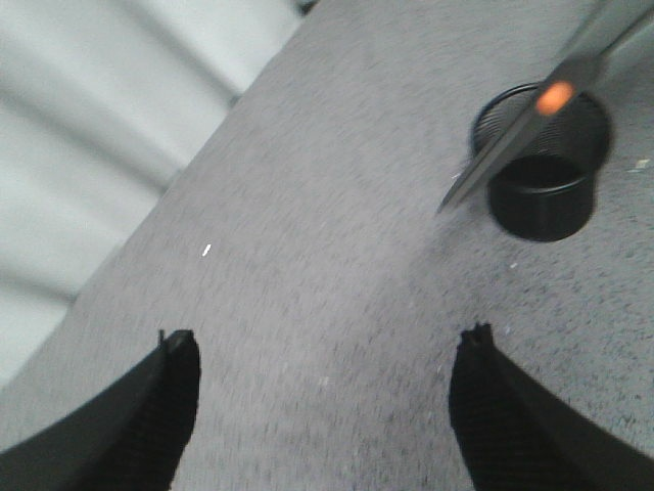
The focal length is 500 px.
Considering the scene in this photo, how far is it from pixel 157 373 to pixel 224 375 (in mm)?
387

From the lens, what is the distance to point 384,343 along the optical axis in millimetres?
418

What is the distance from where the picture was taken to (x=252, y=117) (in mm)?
578

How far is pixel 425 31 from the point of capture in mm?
544

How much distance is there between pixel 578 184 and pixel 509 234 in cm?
9.6

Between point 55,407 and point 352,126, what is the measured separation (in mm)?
408

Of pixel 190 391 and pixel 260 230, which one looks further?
pixel 260 230

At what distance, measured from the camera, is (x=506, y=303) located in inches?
15.70

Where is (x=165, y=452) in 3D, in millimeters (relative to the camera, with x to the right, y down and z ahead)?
(-29, 41, 92)

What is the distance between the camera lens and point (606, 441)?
74 millimetres

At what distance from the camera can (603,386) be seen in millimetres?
354

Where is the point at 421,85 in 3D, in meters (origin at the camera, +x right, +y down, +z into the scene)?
(0.096, -0.143, 0.517)

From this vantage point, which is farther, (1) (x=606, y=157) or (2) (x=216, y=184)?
(2) (x=216, y=184)

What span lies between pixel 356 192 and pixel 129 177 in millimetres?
242

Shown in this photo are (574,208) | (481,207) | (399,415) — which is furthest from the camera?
(481,207)

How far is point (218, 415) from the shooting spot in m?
0.441

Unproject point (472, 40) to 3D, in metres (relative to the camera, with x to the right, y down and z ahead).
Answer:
(0.148, -0.188, 0.518)

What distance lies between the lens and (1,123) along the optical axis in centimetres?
40.8

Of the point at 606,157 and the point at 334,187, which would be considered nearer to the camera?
the point at 606,157

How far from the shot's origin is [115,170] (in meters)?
0.517

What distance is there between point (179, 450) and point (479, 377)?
61mm

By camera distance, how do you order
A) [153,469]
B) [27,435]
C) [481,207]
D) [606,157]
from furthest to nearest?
[27,435]
[481,207]
[606,157]
[153,469]

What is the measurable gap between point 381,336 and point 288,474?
13.0cm
